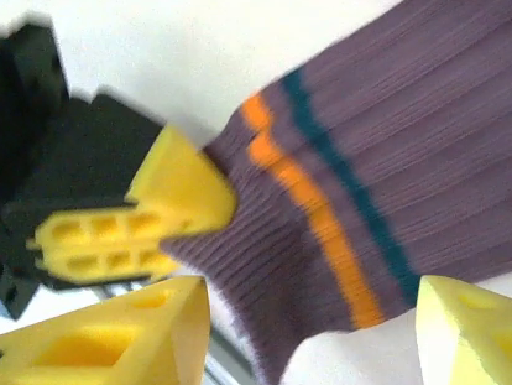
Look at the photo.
<question>How far are the fingers' ends from the orange-and-teal striped cuff at (x=328, y=202) in centimetres?</question>
<answer>8.7 cm.</answer>
